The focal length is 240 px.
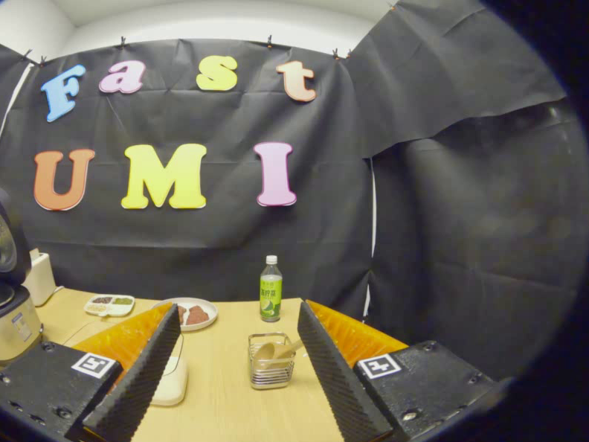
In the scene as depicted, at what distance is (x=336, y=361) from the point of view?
0.269 ft

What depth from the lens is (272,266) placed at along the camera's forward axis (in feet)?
2.106

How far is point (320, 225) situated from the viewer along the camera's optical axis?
1027mm

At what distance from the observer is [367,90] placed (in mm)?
959

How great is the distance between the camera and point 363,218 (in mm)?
1060

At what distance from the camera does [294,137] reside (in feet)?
3.255

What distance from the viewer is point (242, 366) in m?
0.395

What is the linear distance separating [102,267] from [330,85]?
143.4 cm

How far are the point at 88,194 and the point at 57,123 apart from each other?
0.452 meters

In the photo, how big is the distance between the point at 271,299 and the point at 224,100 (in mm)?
919

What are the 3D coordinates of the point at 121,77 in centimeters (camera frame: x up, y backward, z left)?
(76.0, -68.3, 73.6)

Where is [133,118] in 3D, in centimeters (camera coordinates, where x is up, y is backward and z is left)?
(49.9, -75.1, 65.2)

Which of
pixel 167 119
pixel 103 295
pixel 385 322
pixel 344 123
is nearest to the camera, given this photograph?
pixel 103 295

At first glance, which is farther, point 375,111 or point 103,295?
point 375,111

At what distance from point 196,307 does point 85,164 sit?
0.790 m

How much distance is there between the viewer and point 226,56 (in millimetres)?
876

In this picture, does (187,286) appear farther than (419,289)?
Yes

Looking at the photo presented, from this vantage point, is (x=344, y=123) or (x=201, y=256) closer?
(x=201, y=256)

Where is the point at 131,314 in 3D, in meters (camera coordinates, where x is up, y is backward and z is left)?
(-0.325, -0.530, 0.455)

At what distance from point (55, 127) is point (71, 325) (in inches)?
37.93

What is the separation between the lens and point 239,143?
937 millimetres

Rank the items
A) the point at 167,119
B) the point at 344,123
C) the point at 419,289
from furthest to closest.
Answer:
1. the point at 344,123
2. the point at 167,119
3. the point at 419,289

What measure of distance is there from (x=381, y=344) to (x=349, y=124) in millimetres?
1157
